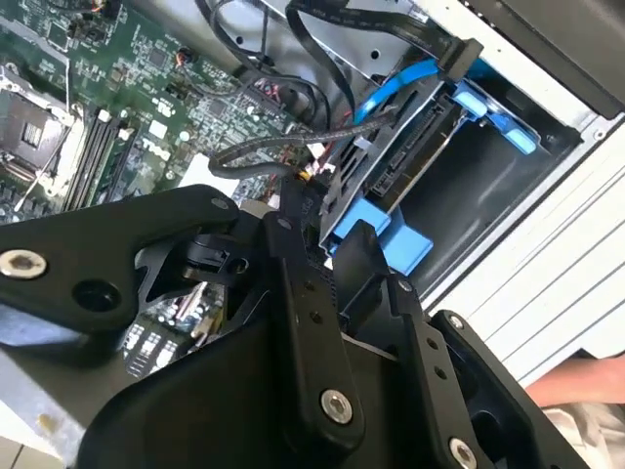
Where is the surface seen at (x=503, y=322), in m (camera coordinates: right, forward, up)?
(0.214, 0.428, -0.100)

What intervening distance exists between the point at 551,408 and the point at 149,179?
715mm

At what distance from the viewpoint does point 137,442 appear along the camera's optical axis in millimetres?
54

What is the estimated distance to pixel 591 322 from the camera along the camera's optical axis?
0.421 m

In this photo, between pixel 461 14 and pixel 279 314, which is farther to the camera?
pixel 461 14

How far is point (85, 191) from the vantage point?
355mm

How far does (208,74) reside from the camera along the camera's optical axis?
0.315m

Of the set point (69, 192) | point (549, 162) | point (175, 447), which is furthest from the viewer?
point (69, 192)

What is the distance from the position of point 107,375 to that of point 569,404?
2.606ft

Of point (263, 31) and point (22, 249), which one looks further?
point (263, 31)

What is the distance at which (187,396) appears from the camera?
0.207 ft

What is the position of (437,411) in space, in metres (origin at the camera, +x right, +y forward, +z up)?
(0.024, 0.074, -0.035)

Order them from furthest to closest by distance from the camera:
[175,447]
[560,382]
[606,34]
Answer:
[560,382] → [606,34] → [175,447]

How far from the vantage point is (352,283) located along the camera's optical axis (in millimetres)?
134

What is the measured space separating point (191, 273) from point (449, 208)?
0.195 metres

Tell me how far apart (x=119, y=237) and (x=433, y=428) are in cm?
7.3

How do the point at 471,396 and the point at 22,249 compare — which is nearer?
the point at 22,249

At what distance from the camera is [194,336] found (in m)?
0.423

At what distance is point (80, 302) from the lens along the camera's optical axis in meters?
0.067

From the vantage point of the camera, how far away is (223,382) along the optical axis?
0.069 m

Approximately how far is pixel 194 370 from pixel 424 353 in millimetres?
52

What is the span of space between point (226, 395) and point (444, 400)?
44mm

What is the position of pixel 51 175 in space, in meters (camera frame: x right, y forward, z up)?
(-0.246, 0.363, 0.054)
